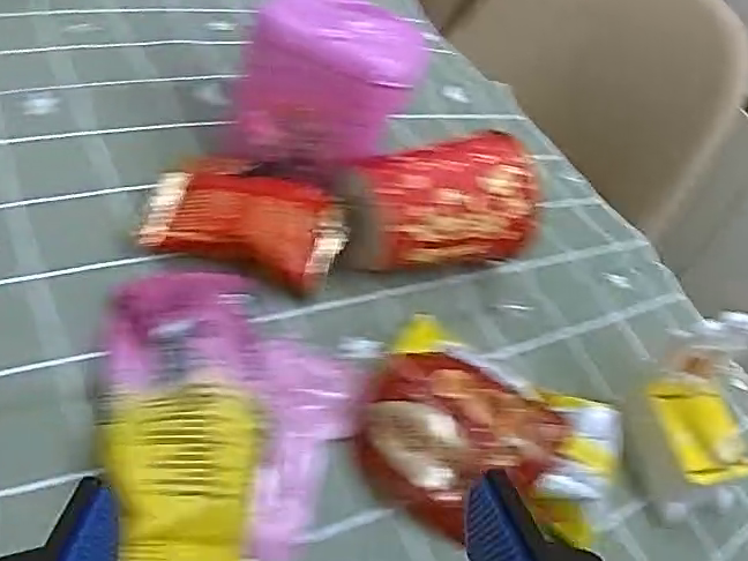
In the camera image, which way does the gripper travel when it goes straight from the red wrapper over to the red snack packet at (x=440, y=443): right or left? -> right
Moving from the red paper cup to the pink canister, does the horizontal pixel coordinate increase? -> no
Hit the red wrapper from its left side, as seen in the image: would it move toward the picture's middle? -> yes
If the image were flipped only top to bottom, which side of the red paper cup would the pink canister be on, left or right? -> left
